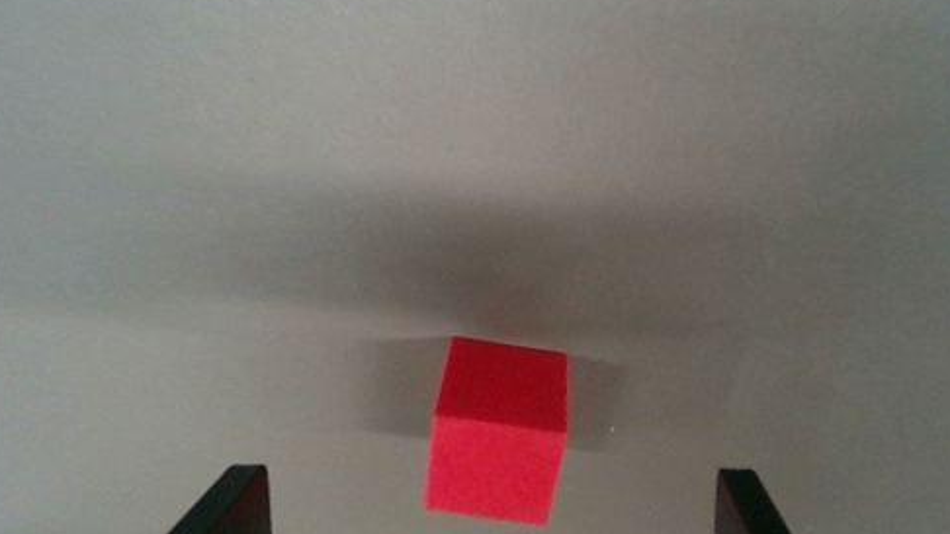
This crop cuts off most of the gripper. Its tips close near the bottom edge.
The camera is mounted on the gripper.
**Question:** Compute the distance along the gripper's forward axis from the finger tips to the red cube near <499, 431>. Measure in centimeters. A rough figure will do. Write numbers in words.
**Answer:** Three centimetres

